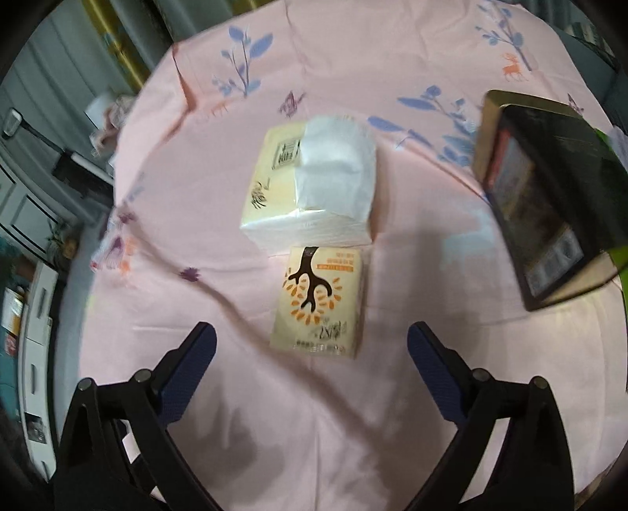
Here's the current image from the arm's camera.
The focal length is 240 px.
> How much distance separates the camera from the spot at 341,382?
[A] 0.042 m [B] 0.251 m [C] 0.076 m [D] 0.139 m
D
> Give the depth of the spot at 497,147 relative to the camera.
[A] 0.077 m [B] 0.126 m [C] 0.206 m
B
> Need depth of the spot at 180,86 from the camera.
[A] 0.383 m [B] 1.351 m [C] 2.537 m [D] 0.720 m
A
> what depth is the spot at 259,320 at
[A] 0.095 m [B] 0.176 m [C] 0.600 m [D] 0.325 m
B
